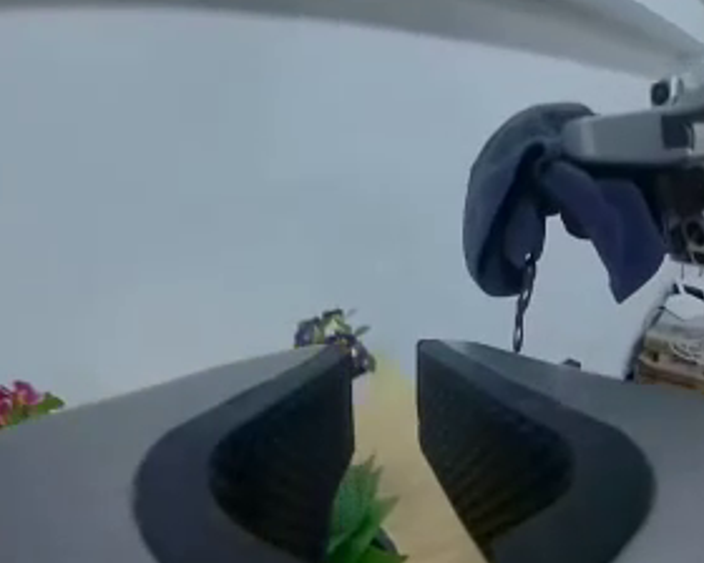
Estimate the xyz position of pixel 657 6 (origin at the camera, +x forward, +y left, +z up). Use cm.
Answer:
(69.8, -90.4, 73.6)

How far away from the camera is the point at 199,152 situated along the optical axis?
496mm

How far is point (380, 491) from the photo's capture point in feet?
1.502

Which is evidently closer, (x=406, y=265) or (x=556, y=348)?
(x=406, y=265)

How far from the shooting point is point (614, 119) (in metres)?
0.166

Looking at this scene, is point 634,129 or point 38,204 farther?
point 38,204

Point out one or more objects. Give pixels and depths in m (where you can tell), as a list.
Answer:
- cloth [531, 197]: 0.199 m
- plant [358, 526]

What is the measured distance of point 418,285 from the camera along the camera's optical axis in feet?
2.466

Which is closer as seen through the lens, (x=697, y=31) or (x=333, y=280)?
(x=333, y=280)

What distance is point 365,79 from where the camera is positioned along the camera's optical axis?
1.854ft

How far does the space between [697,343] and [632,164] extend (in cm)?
147.4

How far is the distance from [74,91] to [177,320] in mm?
352

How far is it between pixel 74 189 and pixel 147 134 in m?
0.124

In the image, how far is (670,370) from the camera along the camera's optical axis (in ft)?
3.886

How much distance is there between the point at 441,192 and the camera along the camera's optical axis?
0.710 m

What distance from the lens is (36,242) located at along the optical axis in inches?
17.29

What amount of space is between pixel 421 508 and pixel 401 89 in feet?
2.042

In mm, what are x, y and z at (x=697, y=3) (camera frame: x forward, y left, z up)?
(864, -1382, 982)
